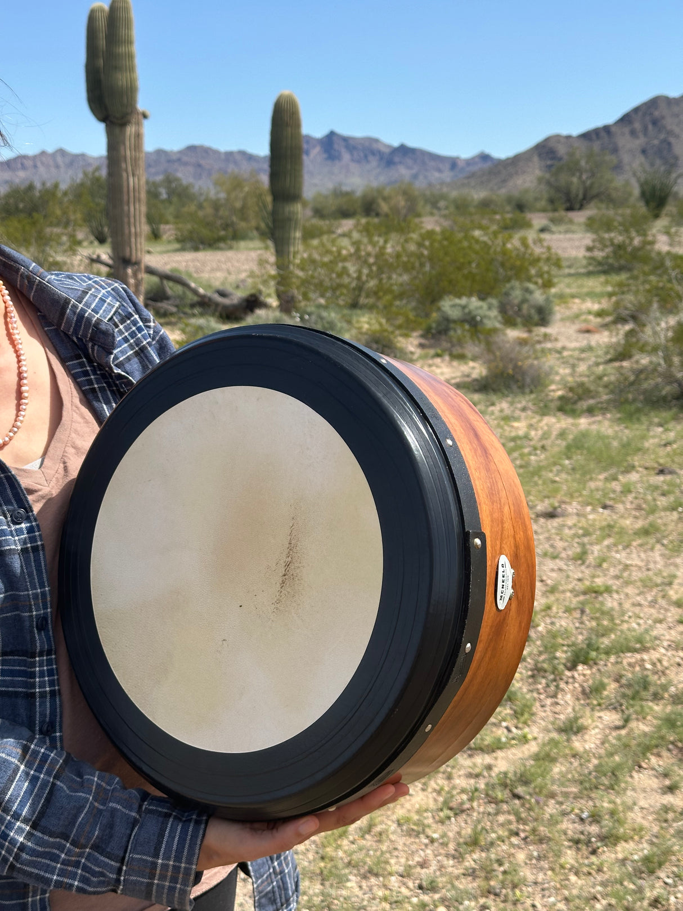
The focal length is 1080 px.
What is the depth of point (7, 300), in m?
0.99
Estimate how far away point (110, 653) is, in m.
0.89
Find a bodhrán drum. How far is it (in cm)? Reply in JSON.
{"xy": [293, 573], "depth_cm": 84.4}
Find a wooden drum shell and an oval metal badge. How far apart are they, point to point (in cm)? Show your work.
Wooden drum shell: at (420, 577), depth ≈ 76.6 cm
Oval metal badge: at (503, 582), depth ≈ 83.4 cm
Difference across the image ≈ 7.1 cm
Depth difference = 83.4 − 76.6 = 6.8 cm
Straight-line distance = √(difference across the image² + depth difference²) = √(7.1² + 6.8²) = 9.8 cm
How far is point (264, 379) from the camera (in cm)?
84.7
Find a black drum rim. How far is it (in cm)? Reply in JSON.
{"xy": [441, 606], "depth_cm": 76.6}
